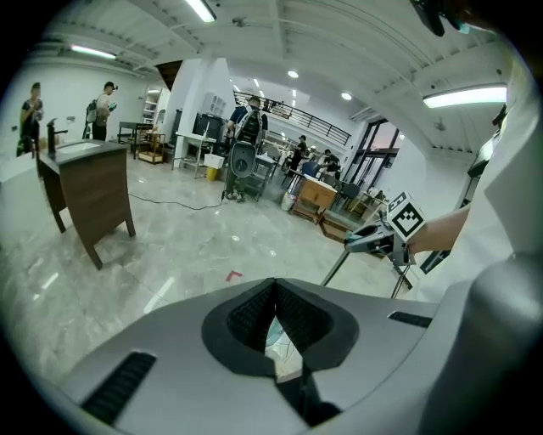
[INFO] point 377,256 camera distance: 2.18 m
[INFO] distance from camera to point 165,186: 1.60 m
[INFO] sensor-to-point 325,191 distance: 2.10 m
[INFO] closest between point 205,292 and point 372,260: Point 205,292
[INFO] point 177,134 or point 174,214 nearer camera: Point 174,214
